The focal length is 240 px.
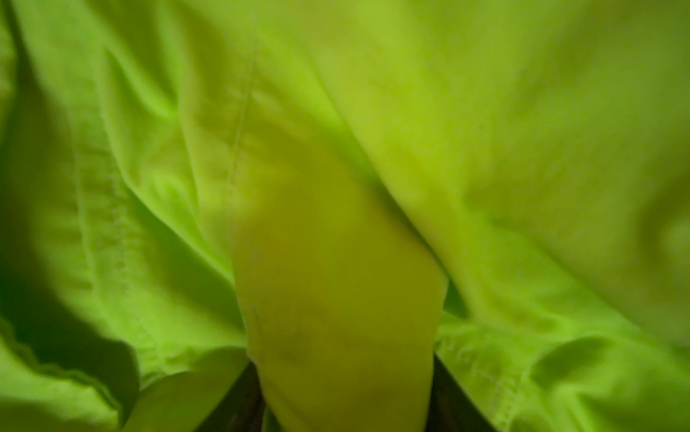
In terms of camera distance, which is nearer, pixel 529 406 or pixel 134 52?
pixel 134 52

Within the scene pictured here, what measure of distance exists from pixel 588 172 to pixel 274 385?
10.6cm

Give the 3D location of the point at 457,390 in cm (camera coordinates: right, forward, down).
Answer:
(3.0, 6.1, 4.3)

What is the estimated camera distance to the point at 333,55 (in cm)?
6.9

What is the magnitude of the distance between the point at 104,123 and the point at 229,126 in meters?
0.04

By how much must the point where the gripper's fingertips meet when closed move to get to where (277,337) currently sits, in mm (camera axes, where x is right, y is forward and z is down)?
(-17, -26, -17)

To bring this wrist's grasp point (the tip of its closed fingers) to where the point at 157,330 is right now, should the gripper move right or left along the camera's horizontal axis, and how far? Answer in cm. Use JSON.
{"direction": "left", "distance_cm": 6.5}

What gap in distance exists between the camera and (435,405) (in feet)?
0.20

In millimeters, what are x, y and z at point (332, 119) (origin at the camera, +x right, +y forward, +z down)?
(-3, 75, -26)

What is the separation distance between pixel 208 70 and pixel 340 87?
0.04 meters

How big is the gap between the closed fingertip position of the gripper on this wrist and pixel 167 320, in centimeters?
6.2

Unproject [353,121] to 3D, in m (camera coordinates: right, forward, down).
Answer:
(0.004, 0.072, -0.024)

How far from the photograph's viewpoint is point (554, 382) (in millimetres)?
90

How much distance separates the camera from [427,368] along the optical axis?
0.218 ft

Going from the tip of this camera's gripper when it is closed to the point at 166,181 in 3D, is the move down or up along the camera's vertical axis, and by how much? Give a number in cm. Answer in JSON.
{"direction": "up", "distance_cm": 5.8}

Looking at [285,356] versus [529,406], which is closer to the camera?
[285,356]

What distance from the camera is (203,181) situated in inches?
2.80

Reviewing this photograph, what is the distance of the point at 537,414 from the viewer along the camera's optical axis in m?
0.09

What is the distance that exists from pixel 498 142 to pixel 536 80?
1.8 centimetres

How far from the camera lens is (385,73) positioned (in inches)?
2.80

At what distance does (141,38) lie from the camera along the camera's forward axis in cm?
6.7

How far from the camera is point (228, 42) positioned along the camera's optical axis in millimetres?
69

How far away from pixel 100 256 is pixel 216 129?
0.06 m

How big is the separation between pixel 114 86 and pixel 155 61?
0.046ft

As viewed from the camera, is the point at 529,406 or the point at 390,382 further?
the point at 529,406
